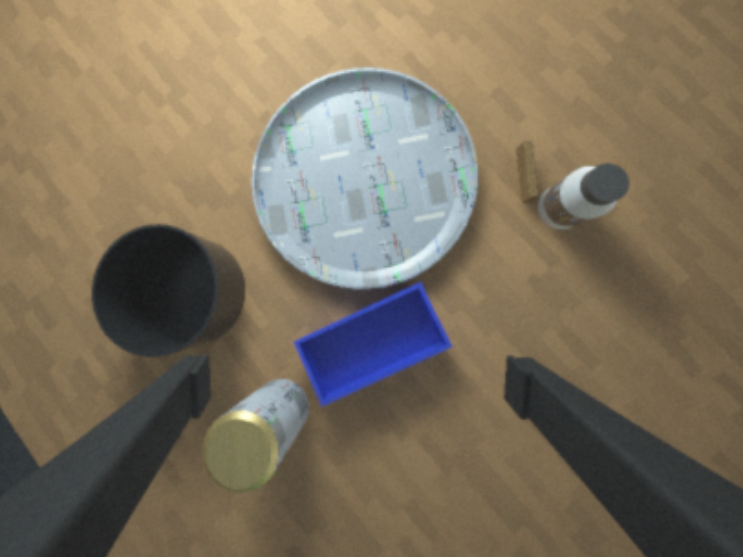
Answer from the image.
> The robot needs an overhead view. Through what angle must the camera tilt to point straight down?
3°
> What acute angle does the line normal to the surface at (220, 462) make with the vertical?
1°
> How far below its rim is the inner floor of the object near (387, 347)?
32 mm
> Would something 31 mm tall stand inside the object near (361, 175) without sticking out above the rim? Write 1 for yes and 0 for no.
0
